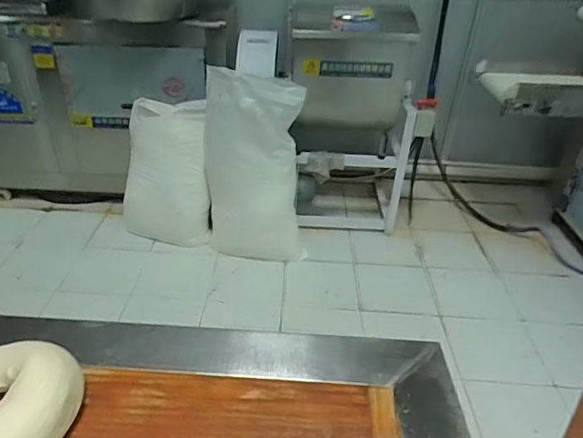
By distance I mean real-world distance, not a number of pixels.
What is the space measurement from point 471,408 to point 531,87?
3.610 feet

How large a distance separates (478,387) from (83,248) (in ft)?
5.63

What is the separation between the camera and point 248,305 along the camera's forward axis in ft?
6.03

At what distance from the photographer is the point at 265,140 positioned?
6.101 feet

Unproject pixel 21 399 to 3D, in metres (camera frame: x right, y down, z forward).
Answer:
(-0.256, 0.171, 0.435)

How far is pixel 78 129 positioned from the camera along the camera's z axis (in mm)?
2178

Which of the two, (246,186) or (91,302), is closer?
(91,302)

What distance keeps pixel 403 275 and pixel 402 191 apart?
759 millimetres

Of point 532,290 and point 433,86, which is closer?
point 532,290

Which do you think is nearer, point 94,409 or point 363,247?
point 94,409

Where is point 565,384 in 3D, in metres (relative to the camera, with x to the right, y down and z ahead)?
(0.894, 0.543, 1.616)

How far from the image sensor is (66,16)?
202.9 cm

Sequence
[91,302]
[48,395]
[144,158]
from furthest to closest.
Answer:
[144,158] → [91,302] → [48,395]

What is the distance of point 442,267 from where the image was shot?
6.946ft

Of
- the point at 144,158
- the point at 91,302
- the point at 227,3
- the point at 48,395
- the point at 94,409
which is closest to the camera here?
the point at 48,395

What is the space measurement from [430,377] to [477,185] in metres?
2.35

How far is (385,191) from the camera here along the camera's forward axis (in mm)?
2485

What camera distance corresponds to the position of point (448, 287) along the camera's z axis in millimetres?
2017

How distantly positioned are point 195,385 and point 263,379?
78mm

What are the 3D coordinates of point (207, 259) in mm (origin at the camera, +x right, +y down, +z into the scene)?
(-355, 172, 1997)

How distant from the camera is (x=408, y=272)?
6.808ft

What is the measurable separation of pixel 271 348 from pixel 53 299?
1438mm

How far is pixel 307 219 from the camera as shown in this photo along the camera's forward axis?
2289mm
